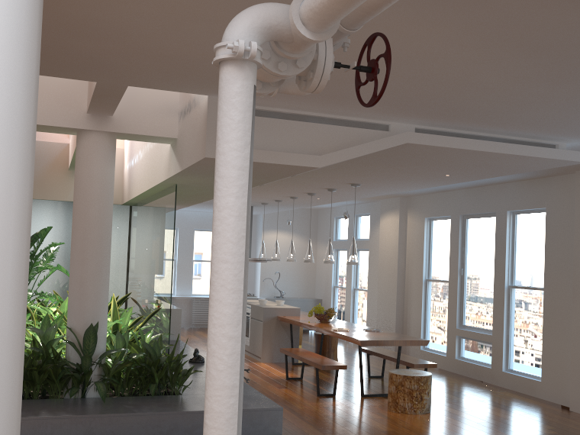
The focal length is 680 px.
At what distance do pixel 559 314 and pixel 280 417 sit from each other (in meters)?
4.20

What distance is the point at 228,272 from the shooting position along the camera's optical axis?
1.83 meters

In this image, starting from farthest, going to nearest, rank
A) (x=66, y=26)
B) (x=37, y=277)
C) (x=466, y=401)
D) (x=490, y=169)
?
(x=37, y=277) > (x=466, y=401) > (x=490, y=169) > (x=66, y=26)

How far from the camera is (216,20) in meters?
3.29

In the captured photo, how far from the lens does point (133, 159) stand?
28.6ft

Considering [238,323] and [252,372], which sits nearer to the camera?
[238,323]

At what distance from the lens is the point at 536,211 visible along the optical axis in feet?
28.4

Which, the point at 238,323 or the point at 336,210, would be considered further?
the point at 336,210

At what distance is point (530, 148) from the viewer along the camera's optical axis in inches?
227

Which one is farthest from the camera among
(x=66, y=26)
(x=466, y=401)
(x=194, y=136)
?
(x=466, y=401)

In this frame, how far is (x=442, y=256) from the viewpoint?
1064 cm

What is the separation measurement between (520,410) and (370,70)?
6159 millimetres

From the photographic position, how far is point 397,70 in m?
4.01

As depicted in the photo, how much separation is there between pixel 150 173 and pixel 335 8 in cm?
576

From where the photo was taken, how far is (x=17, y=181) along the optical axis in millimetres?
1560

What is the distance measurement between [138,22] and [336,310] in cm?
1132

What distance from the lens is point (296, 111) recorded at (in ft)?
17.0

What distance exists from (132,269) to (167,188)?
2743 millimetres

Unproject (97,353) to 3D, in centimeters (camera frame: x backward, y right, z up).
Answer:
(-558, -160, -113)

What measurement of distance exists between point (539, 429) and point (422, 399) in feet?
3.84

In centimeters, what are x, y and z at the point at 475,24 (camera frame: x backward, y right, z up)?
(-321, 87, 90)

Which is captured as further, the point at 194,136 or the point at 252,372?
the point at 252,372

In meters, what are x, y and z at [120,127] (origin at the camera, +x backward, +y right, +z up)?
(-5.70, -1.42, 0.75)
